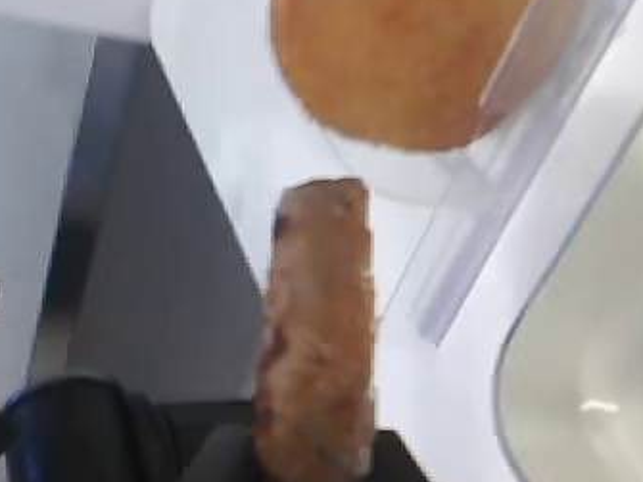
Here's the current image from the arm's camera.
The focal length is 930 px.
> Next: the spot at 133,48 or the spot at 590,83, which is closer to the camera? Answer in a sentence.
Of the spot at 133,48 and the spot at 590,83, the camera is closer to the spot at 590,83.
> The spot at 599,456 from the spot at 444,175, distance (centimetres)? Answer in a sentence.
A straight line from the spot at 599,456 to the spot at 444,175 would be 10.5 cm long.
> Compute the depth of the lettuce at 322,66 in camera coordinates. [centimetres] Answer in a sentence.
I can't tell, because I don't see any lettuce.
